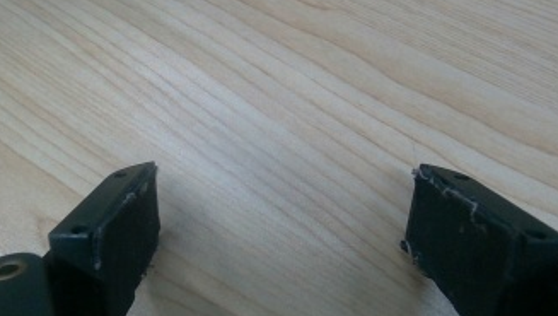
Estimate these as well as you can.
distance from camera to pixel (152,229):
0.08 metres
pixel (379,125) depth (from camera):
0.13 metres
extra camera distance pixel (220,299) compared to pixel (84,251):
0.04 metres
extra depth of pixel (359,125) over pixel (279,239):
0.02 metres
